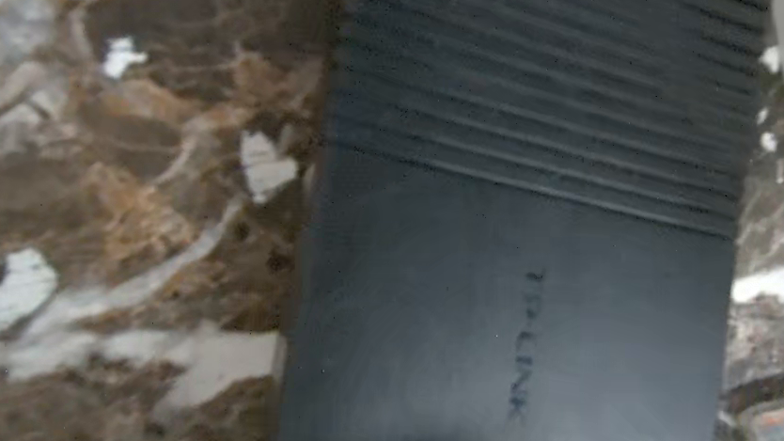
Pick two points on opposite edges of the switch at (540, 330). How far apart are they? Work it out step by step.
Actual size: about 6.3 cm
Opposite edges: (298, 291), (724, 360)
Size in pixels = sqrt((724 - 298)^2 + (360 - 291)^2) = 432 px
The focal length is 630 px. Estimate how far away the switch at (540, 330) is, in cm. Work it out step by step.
Distance = focal length * actual size / size in pixels = 630 * 6.3 / 432 = 9.2 cm
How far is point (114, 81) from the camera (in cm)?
9.6
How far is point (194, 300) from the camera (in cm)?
9.9
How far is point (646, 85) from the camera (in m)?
0.093
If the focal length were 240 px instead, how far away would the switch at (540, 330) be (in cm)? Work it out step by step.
Distance = focal length * actual size / size in pixels = 240 * 6.3 / 432 = 3.5 cm
